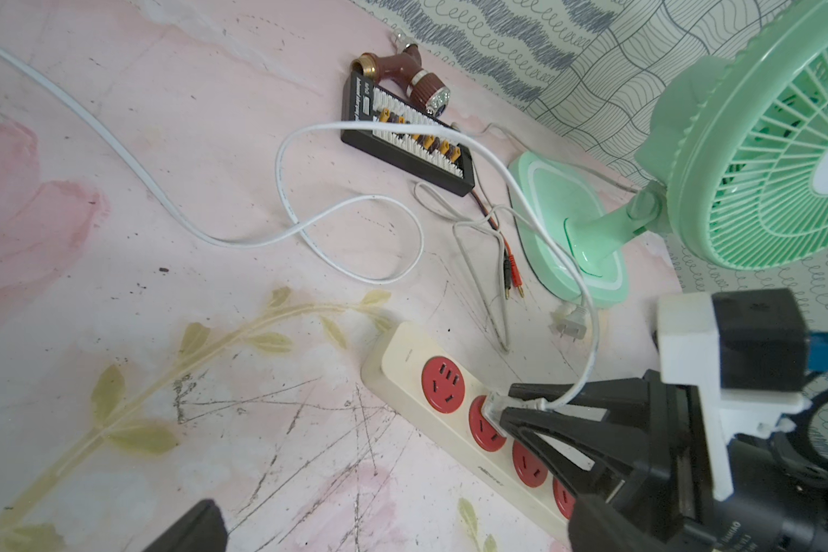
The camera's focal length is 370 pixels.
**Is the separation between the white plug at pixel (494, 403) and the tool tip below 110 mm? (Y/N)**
N

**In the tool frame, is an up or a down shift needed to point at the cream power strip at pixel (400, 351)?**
down

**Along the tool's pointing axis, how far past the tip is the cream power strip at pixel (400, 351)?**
148 mm

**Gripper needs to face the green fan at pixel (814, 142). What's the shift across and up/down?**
right: 305 mm, up: 71 mm

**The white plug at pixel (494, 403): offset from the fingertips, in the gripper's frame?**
right: 68 mm, down: 83 mm, forward: 141 mm

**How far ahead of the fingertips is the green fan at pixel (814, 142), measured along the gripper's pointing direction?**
229 mm

